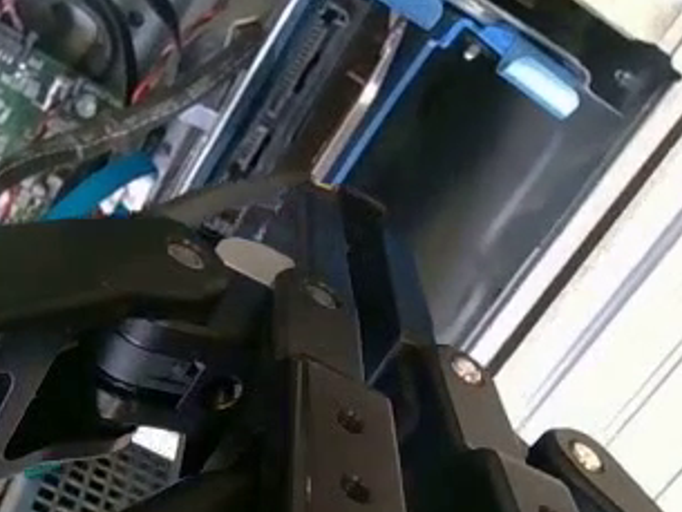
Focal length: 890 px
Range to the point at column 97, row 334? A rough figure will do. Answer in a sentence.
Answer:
The depth of the point at column 97, row 334 is 101 millimetres.
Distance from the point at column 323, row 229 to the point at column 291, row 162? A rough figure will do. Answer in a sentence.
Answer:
The actual distance between the point at column 291, row 162 and the point at column 323, row 229 is close to 41 millimetres.
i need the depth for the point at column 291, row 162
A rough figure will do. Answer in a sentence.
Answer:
The depth of the point at column 291, row 162 is 185 millimetres.
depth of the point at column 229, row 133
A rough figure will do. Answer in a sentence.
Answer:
The range from the camera to the point at column 229, row 133 is 188 millimetres.
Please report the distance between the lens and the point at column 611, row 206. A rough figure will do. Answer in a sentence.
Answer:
The point at column 611, row 206 lies at roughly 177 millimetres from the camera.
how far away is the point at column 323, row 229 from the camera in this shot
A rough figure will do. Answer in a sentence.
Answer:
Seen from the camera, the point at column 323, row 229 lies at a depth of 148 millimetres.
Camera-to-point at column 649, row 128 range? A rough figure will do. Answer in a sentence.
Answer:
The camera sees the point at column 649, row 128 at a depth of 170 millimetres.
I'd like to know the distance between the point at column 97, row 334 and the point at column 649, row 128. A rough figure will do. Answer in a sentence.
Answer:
A straight line from the point at column 97, row 334 to the point at column 649, row 128 would be 116 millimetres long.
